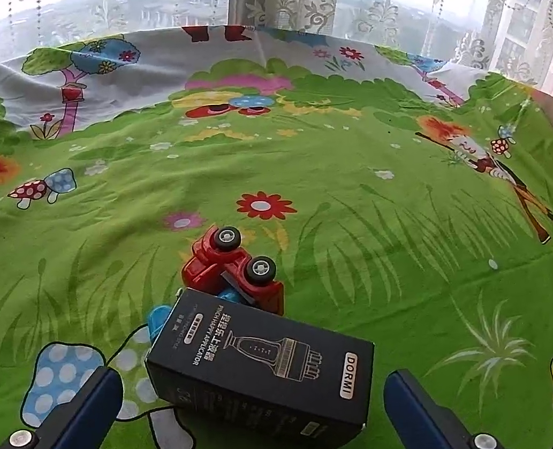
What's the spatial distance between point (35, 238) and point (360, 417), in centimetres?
approx. 23.0 centimetres
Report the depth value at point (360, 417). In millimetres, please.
approx. 99 millimetres
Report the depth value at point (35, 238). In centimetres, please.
approx. 19.0 centimetres
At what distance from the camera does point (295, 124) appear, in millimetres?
approx. 349 millimetres
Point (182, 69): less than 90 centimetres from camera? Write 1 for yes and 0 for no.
1
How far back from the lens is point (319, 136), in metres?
approx. 0.333 metres
